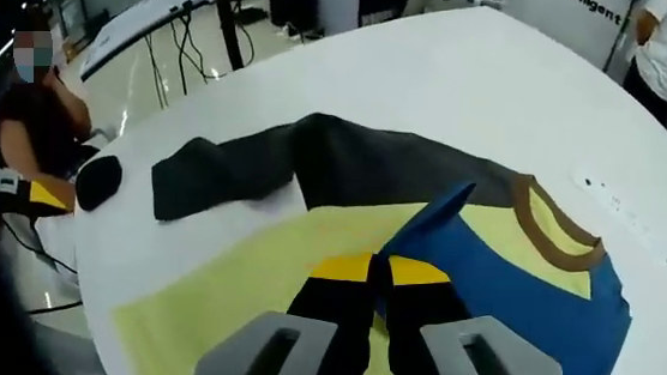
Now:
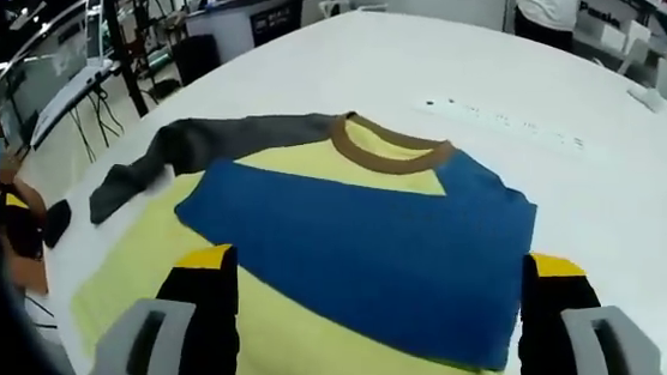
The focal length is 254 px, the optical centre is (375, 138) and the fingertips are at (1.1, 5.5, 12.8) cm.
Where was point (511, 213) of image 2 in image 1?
[617, 324]
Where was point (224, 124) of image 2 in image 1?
[382, 137]
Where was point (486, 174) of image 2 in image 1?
[616, 283]
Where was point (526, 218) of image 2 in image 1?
[623, 330]
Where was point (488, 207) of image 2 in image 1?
[608, 317]
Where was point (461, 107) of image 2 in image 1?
[609, 195]
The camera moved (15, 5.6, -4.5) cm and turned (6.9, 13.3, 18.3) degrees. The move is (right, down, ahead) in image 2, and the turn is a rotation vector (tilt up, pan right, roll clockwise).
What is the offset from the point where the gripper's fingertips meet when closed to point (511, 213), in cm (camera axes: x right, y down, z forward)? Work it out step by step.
Match in image 1: (617, 324)
Lens distortion: too large to triangulate
Depth by eye ≈ 19.2 cm
Right of the camera ≈ 11.9 cm
Down from the camera ≈ 6.6 cm
Offset = (right, down, depth) − fingertips = (11.9, 6.6, 19.2) − (1.1, 5.5, 12.8) = (10.8, 1.1, 6.4) cm
Would the fingertips close on that exact spot? no
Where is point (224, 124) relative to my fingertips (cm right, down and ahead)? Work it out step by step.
Match in image 1: (382, 137)
Lens distortion: too large to triangulate
Depth by eye ≈ 28.6 cm
Right of the camera ≈ -19.4 cm
Down from the camera ≈ -1.9 cm
Offset = (right, down, depth) − fingertips = (-19.4, -1.9, 28.6) − (1.1, 5.5, 12.8) = (-20.5, -7.4, 15.8) cm
Would the fingertips close on that exact spot? no
